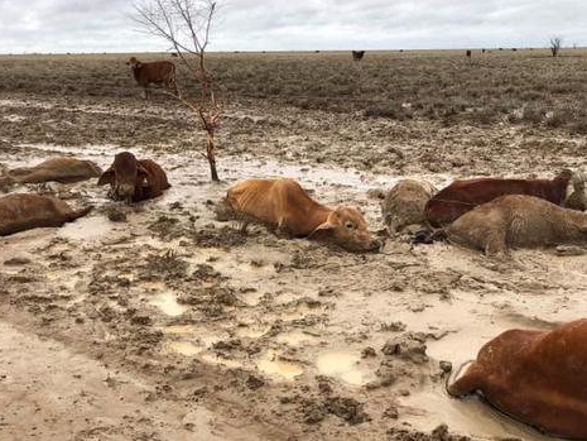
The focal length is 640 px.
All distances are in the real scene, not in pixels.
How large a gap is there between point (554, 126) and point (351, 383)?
11.6 metres

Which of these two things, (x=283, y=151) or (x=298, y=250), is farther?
(x=283, y=151)

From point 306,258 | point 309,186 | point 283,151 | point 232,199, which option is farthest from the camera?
point 283,151

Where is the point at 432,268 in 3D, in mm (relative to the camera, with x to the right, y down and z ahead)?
(1343, 464, 6194)

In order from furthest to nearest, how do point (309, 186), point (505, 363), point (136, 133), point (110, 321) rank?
point (136, 133), point (309, 186), point (110, 321), point (505, 363)

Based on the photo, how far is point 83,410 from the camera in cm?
397

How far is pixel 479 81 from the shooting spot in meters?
26.3

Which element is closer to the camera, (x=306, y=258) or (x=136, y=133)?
(x=306, y=258)

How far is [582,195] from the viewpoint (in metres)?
7.27

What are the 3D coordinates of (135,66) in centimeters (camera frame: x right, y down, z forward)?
(-619, -605, 2554)

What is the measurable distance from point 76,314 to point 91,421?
161 centimetres

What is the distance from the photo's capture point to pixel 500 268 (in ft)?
20.1

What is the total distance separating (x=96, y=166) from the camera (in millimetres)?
10806

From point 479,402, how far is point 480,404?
0.03 m

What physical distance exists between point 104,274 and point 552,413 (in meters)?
4.22

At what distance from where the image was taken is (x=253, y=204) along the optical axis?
25.0 feet

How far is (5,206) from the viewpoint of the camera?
7402mm

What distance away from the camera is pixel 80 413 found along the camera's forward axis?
12.9 ft

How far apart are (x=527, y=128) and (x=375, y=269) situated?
937 cm

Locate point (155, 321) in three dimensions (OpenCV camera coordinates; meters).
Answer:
(-1.10, 0.81, 5.19)

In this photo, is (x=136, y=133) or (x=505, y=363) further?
(x=136, y=133)

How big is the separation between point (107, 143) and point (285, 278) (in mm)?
9224

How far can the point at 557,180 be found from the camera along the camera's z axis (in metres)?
7.23
